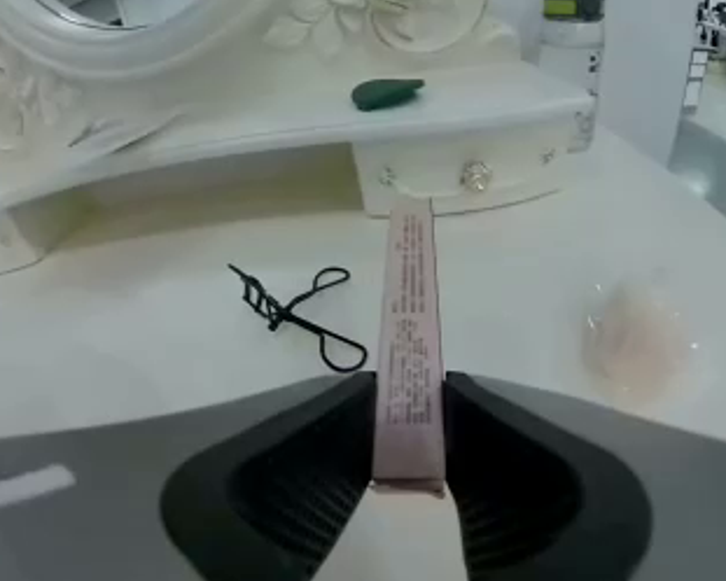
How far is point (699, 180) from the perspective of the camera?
146.8 cm

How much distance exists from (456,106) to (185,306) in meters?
0.24

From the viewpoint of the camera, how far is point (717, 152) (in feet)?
5.30

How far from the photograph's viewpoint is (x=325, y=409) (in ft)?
0.30

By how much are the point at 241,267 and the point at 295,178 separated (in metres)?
0.14

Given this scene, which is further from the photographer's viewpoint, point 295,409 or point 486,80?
point 486,80

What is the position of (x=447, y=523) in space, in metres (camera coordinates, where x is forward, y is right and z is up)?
(0.135, 0.031, -0.096)

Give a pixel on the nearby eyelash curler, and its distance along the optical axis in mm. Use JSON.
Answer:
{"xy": [295, 302], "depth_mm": 231}

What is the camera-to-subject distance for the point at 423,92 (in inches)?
9.36

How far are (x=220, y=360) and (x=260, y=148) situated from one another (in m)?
0.14

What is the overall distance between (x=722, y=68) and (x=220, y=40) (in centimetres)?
546.8

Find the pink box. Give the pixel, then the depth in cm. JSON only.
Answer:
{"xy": [409, 292], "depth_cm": 13.1}

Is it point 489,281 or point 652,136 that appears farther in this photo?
point 652,136

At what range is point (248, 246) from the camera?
0.29 metres

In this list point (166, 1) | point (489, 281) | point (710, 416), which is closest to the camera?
point (710, 416)

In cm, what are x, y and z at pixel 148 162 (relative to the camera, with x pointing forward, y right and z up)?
(25.1, -17.4, 9.3)

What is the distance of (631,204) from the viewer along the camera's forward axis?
0.23 meters

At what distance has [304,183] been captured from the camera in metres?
0.35

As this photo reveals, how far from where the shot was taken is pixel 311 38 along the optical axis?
0.27 metres
